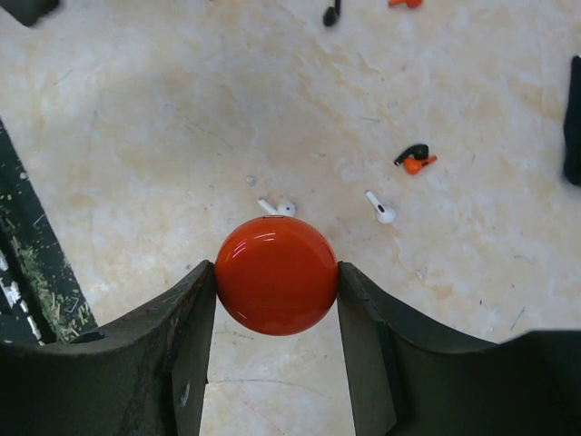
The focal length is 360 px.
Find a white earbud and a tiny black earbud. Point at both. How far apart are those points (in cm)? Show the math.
White earbud: pixel (287, 209), depth ~ 30.6 cm
Tiny black earbud: pixel (331, 15), depth ~ 31.6 cm
Offset across the image ~ 17.8 cm
Depth offset = 31.6 - 30.6 = 1.0 cm
Straight-line distance = sqrt(offset across the image**2 + depth offset**2) = sqrt(17.8**2 + 1.0**2) = 17.8 cm
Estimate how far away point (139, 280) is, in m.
0.293
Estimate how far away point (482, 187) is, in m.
0.328
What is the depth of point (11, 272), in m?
0.285
